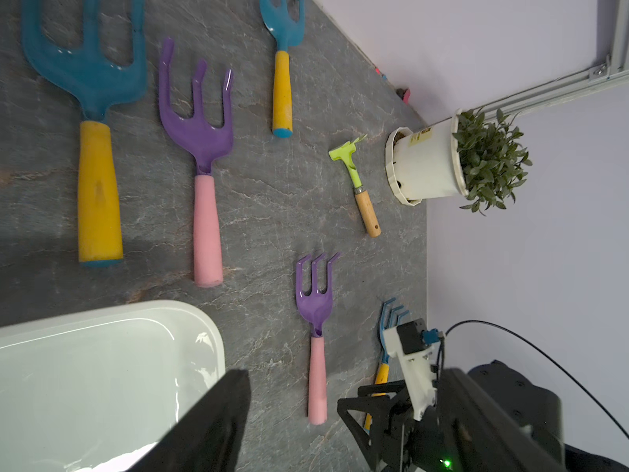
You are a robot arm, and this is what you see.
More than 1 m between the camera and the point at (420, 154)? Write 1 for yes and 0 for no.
0

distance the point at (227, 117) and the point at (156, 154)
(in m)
0.085 m

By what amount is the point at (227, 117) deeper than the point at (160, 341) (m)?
0.058 m

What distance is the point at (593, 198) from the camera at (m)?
0.492 m

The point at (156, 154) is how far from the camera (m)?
0.261 m

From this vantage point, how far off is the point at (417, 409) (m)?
0.260 m

